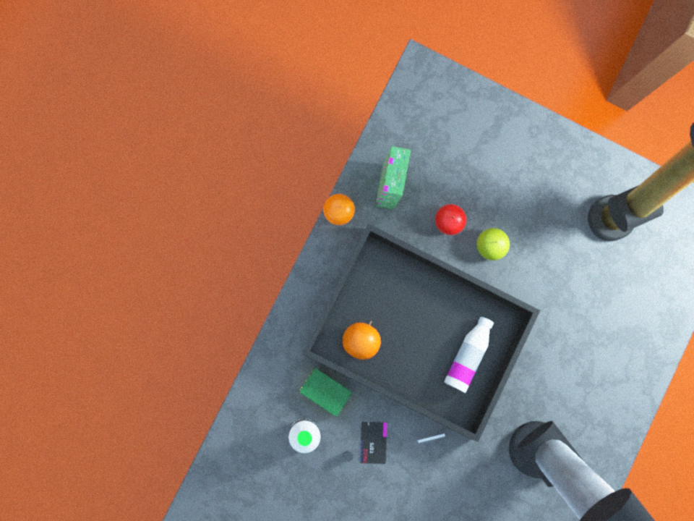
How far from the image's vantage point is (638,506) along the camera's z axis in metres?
1.28

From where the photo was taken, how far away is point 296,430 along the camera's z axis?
195.0cm

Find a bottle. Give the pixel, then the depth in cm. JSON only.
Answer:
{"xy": [469, 356], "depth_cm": 203.9}

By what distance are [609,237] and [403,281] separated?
17.78 inches

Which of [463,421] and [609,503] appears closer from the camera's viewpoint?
[609,503]

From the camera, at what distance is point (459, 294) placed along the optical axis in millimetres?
2102

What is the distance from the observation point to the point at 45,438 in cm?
268.9

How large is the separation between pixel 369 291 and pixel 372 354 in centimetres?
14.6

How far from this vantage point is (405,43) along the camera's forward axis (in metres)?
2.86

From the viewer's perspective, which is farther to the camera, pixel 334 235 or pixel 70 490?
pixel 70 490

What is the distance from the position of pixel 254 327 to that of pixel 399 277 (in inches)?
30.17

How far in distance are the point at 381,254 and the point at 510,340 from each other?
33.0 cm

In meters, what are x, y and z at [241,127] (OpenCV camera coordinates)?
(-0.301, -0.379, 2.810)

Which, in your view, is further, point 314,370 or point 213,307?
point 213,307

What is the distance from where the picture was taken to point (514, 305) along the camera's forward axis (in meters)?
2.06

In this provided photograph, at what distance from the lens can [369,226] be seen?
2034 mm

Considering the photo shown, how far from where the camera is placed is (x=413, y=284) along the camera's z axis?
6.885 ft

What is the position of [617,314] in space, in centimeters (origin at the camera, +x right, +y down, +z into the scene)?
(58.2, 11.6, 211.8)
